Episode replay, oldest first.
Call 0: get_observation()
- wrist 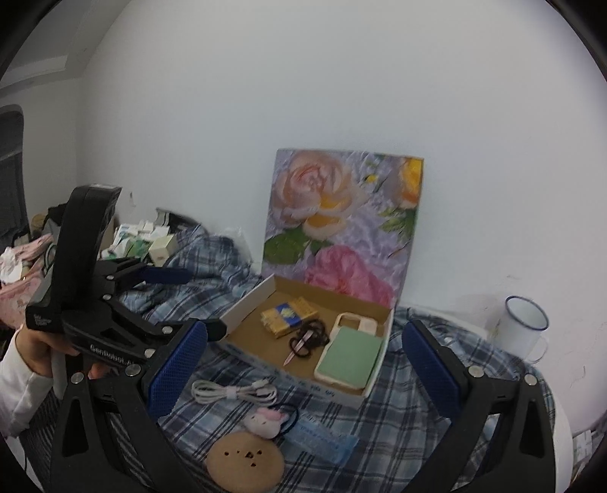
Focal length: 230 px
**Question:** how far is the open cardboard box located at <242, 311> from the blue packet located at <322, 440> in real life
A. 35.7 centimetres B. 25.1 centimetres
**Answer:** B

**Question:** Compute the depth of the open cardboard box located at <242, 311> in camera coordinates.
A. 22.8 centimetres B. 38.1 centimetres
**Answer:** B

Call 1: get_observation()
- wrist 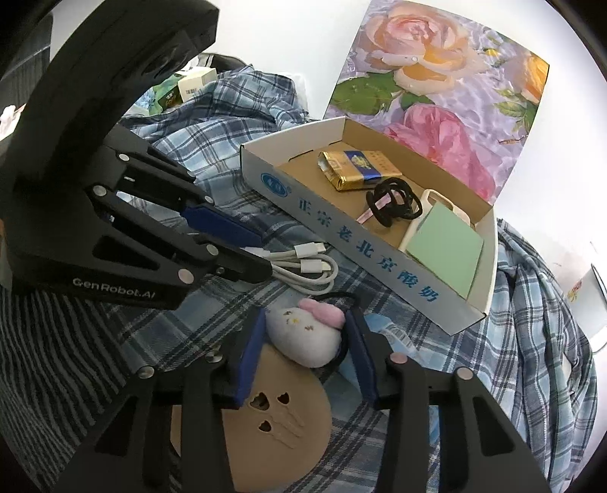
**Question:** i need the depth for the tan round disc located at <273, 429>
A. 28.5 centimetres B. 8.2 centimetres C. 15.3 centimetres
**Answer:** B

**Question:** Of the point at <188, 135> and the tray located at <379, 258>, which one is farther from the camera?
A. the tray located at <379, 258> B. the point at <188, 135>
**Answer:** B

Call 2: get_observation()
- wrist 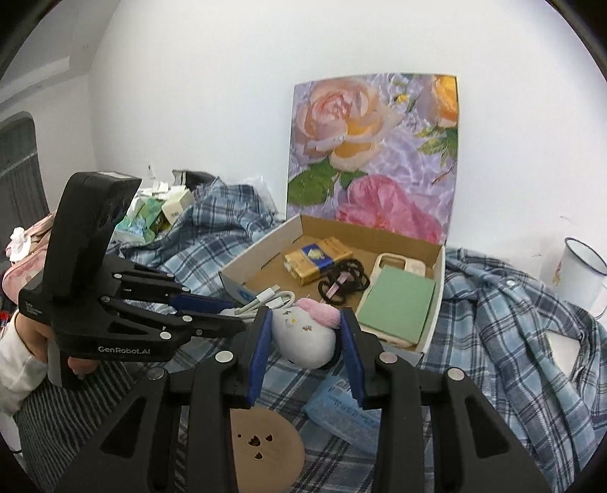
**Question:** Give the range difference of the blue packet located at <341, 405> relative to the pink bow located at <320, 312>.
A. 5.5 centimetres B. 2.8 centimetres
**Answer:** B

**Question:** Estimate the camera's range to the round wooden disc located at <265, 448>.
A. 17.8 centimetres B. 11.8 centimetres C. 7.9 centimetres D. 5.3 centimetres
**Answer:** B

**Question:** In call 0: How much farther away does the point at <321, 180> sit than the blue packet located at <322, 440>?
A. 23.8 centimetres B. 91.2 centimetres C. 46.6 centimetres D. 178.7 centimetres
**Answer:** A

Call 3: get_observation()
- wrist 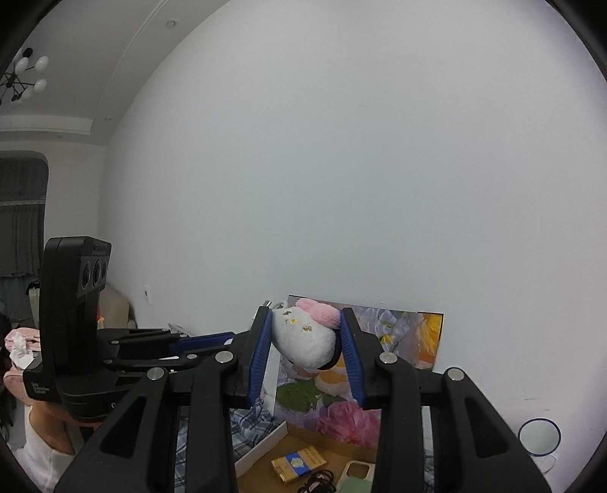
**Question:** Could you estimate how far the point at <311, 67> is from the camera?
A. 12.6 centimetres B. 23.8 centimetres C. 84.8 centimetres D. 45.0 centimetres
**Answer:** D

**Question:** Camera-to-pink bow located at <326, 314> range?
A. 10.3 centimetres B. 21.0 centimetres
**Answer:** A

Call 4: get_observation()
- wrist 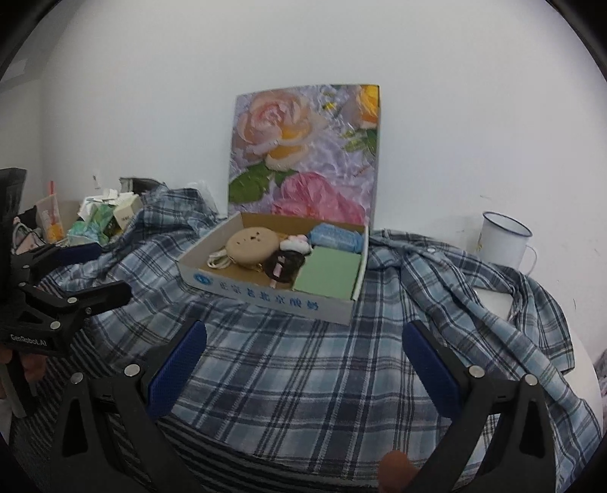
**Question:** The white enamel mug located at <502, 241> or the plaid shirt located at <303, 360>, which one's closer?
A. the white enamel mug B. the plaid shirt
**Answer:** B

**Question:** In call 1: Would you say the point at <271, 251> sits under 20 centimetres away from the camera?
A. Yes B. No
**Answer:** A

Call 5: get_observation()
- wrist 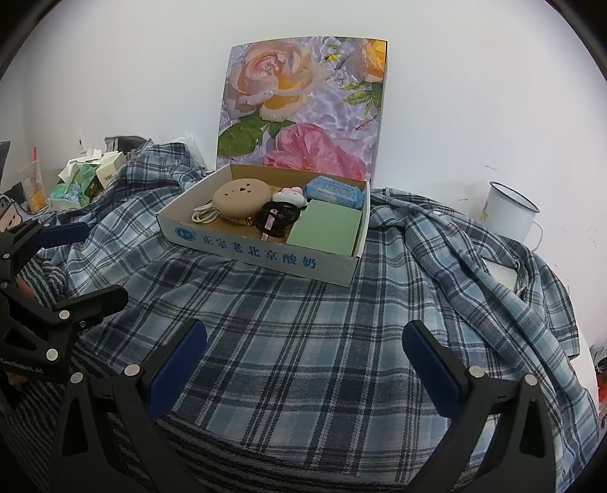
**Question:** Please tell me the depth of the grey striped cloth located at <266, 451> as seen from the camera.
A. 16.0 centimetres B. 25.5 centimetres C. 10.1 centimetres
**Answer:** C

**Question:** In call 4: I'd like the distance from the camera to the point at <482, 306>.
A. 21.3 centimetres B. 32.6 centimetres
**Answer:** A

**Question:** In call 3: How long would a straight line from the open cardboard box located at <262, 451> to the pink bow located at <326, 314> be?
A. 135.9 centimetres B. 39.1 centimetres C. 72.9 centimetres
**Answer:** B

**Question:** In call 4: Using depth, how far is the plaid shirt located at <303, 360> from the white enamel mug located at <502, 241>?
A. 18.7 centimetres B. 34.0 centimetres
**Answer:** B

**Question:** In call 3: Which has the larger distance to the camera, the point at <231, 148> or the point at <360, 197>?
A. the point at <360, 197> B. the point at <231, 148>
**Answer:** B

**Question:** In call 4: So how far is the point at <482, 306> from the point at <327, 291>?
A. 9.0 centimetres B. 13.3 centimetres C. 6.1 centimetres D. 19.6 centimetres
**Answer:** D

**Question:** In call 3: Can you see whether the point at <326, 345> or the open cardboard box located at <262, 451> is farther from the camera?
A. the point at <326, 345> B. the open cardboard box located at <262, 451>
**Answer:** B

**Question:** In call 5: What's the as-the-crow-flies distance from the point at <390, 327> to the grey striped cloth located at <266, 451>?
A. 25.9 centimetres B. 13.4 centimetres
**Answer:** B

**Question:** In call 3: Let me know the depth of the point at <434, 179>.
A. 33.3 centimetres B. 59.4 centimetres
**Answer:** A

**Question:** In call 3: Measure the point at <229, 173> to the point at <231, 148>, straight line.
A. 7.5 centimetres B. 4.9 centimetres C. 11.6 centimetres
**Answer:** A

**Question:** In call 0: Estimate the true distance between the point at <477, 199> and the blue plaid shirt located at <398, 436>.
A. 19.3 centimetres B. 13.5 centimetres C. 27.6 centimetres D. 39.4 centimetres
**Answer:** D

